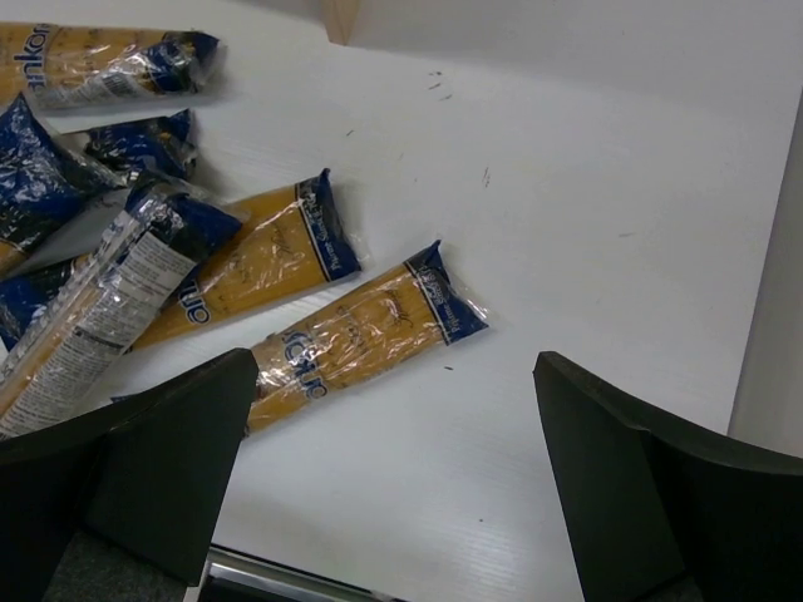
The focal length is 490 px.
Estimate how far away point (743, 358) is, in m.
0.377
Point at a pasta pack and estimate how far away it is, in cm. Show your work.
Position in the image: (405, 312)
Endpoints: (328, 306), (368, 378)
Size in the image = √((368 - 328)² + (378 - 306)²) = 82 px
Physical size ≈ 6.0 cm
Distance = focal length · physical size / size in the image = 490 · 6.0 / 82 = 35.9 cm
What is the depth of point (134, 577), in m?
0.088
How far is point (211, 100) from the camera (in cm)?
40.3
